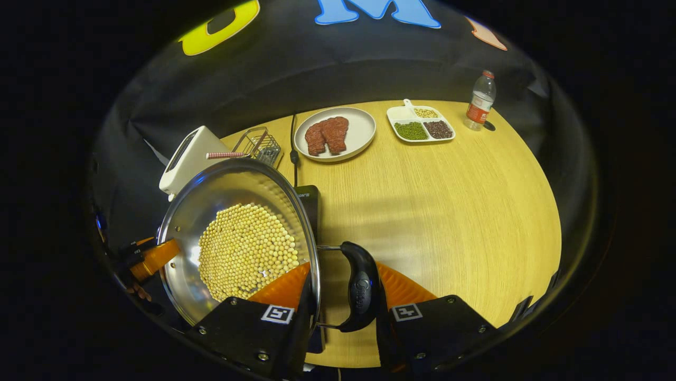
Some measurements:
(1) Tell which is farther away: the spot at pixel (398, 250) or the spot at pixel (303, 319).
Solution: the spot at pixel (398, 250)
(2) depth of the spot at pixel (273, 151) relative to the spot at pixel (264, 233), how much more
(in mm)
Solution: 207 mm
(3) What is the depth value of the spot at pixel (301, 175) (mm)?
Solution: 384 mm
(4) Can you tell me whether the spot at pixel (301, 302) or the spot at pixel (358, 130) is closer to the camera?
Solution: the spot at pixel (301, 302)
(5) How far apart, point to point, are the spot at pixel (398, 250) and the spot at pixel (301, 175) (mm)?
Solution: 273 mm
